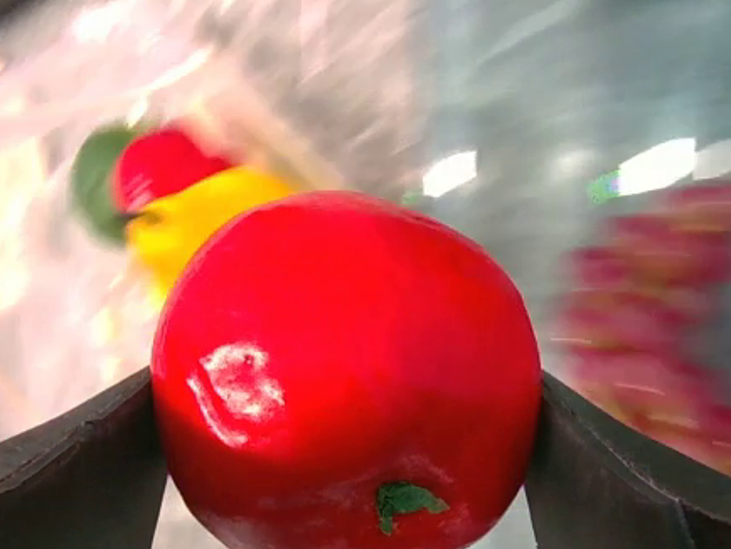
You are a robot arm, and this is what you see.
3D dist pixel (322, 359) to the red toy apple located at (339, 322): 0.6 cm
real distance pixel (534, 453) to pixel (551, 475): 1.1 cm
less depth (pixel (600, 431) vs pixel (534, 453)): Pixel (600, 431)
